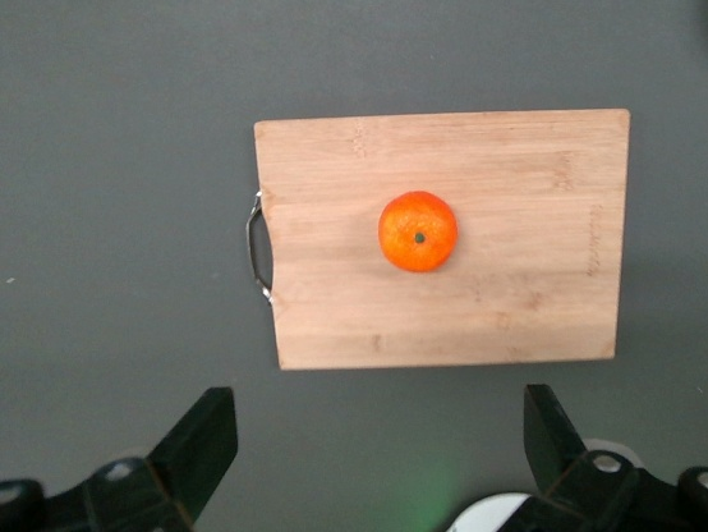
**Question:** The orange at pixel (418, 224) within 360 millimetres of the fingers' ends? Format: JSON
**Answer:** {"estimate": true}

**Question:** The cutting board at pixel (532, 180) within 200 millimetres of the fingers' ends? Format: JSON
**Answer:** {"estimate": false}

